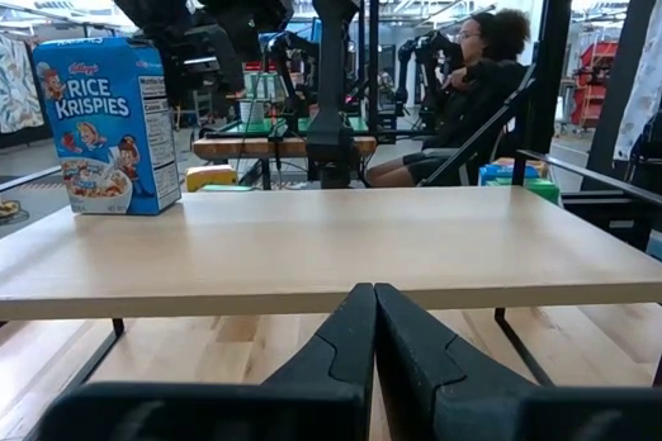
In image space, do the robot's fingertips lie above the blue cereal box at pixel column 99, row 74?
no
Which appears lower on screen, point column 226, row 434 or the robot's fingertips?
point column 226, row 434
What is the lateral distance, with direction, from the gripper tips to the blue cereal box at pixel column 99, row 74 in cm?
left 17.7 cm
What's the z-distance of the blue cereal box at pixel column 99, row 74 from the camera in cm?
28.1 cm
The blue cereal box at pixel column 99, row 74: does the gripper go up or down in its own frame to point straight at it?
up
